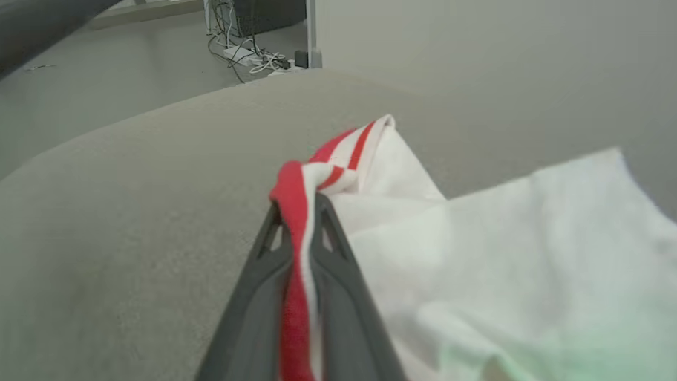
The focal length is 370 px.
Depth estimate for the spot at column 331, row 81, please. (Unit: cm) Somewhere near 51.6 cm.
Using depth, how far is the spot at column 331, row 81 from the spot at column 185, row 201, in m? Somewhere around 0.312 m.
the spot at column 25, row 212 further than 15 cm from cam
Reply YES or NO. YES
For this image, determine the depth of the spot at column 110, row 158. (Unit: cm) Approximately 32.4 cm.
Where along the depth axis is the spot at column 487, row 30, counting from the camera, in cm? Somewhere near 64.7 cm.
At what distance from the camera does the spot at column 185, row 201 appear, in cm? Close to 27.6 cm.
